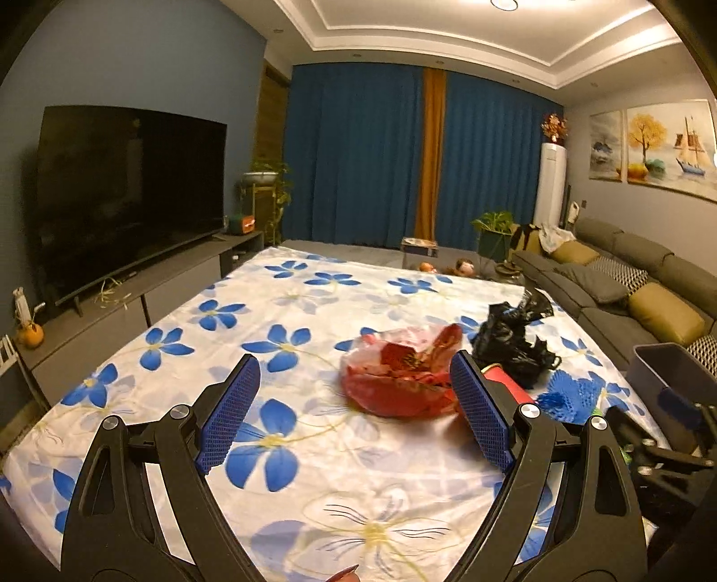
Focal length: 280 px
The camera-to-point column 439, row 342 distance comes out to 0.26 m.
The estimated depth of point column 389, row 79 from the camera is 2.58 m.
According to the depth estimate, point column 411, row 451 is 0.20 m from the camera.
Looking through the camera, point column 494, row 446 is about 0.06 m away.
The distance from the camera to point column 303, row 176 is 3.16 m.
